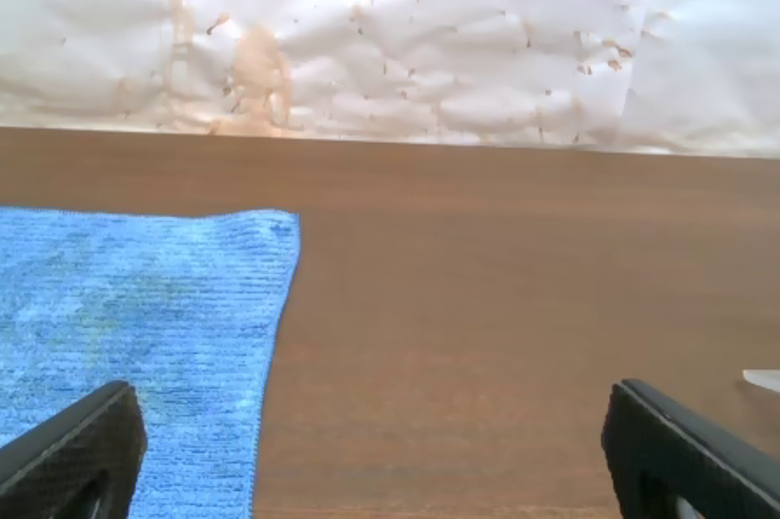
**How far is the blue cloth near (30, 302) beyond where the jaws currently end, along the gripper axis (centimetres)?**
about 21.7 cm

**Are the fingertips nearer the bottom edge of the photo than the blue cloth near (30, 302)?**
yes

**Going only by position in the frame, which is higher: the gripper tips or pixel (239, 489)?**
the gripper tips

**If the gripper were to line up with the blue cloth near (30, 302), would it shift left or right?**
left

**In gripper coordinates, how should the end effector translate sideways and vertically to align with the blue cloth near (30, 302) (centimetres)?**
23.2 cm to the left, 14.7 cm down

